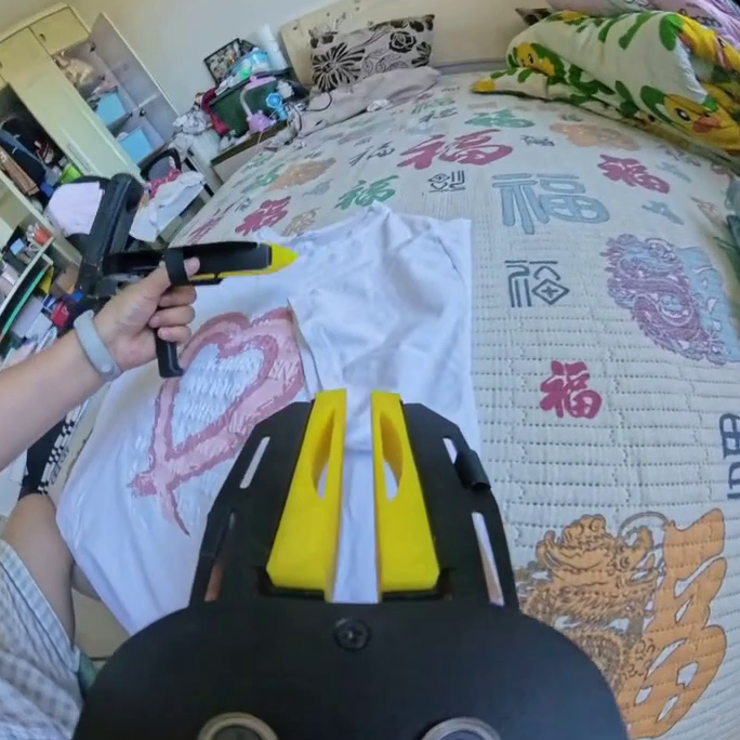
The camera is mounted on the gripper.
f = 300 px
Operator: Give the depth of the point at 428,264 relative to the camera. Use centimetres. Number only.
Robot: 33.5
Operator: what is distance of the point at 272,379 to the camera
Use centimetres. Number only.
Robot: 31.6
Operator: Compared with the point at 540,580, is the point at 358,579 closer to the camera?
Robot: no
Operator: what depth is the point at 406,375 at
Use centimetres. Number only.
Robot: 26.6
Operator: Estimate the distance from the camera to the point at 606,507. Use centimetres. Number only.
Robot: 15.7
Operator: Based on this photo, what's the distance between the point at 406,375 and the point at 358,579 (centimetres)? Number only.
Robot: 16.9
